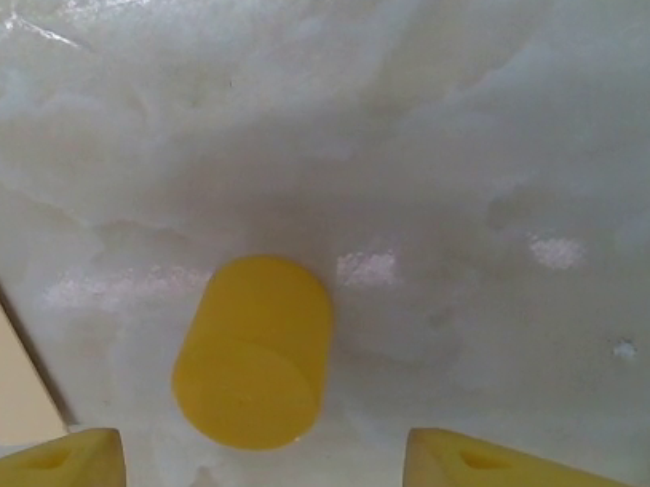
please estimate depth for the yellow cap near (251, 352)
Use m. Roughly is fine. 0.10
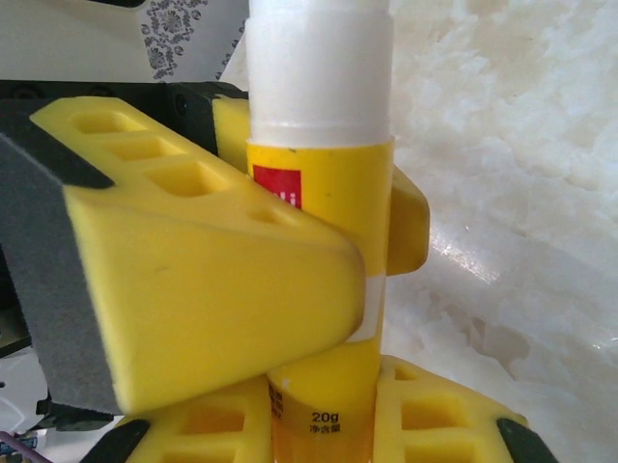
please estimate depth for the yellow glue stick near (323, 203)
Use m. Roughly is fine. 0.06
